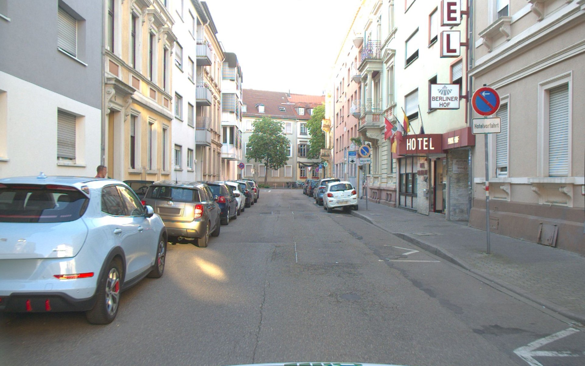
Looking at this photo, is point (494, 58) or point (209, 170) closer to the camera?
point (494, 58)

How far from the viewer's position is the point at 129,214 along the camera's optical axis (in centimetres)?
645

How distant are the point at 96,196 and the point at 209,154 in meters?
32.8

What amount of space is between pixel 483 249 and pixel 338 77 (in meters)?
45.4

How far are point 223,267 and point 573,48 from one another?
8439mm

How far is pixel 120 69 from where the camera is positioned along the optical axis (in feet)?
56.8

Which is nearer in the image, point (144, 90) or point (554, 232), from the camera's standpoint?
point (554, 232)

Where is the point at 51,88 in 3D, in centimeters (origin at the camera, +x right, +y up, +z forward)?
(-597, 211, 1197)

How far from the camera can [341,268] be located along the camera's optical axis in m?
8.89

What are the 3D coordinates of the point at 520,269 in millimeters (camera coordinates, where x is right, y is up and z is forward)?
(3962, -1505, 8742)

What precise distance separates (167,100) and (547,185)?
1819cm

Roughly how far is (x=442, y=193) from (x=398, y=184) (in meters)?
5.32

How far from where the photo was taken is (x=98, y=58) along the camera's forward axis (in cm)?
1502

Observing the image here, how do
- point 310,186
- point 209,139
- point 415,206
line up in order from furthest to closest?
point 310,186 → point 209,139 → point 415,206

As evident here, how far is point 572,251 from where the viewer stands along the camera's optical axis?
32.5ft

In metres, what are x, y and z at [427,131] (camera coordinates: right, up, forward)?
(5.64, 1.98, 21.36)

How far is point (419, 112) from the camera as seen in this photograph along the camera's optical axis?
73.5 ft

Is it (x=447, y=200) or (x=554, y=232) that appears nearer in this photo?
(x=554, y=232)

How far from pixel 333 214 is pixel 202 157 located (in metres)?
14.6

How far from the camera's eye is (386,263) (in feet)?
31.4

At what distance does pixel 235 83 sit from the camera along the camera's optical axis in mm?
46282

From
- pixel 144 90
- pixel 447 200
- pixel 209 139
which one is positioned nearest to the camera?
pixel 447 200

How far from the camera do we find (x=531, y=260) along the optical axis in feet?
30.8
